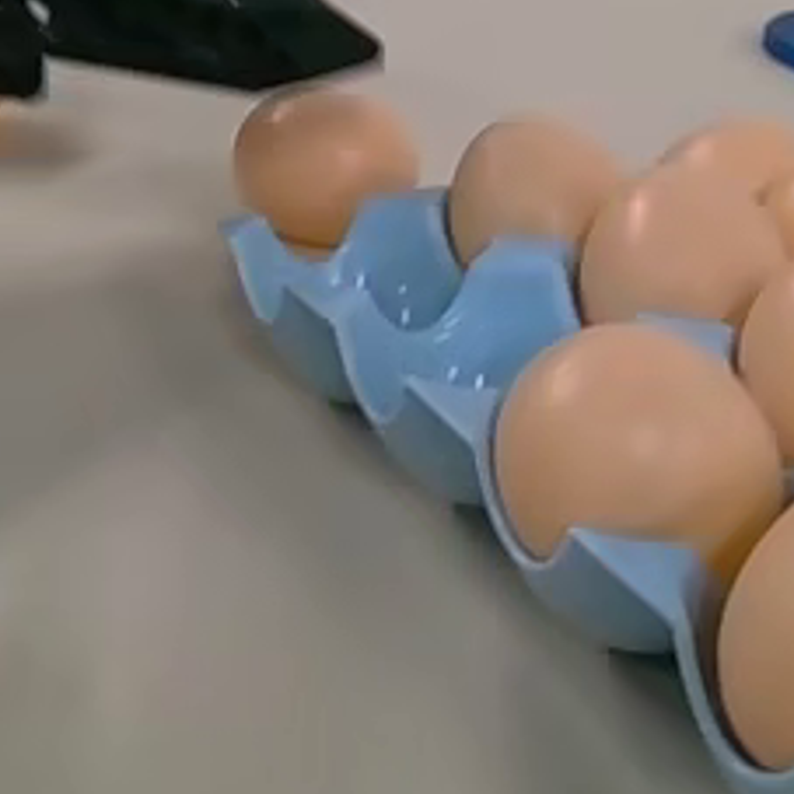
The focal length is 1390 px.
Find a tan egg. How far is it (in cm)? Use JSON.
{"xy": [631, 435], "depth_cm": 19.9}
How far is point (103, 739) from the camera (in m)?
0.19
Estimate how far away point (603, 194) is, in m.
0.29
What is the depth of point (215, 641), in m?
0.22
